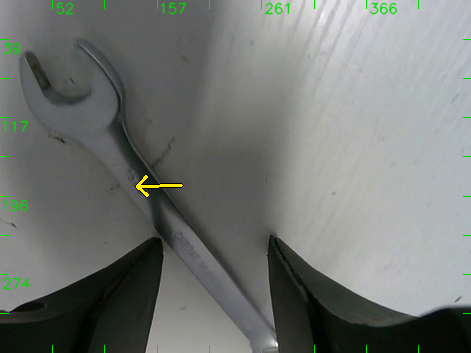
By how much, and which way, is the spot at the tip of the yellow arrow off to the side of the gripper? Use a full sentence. To line the gripper up with the spot at the tip of the yellow arrow, it needs to move 2.8cm left.
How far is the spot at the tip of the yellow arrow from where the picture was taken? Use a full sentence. The range from the camera to the spot at the tip of the yellow arrow is 12.9cm.
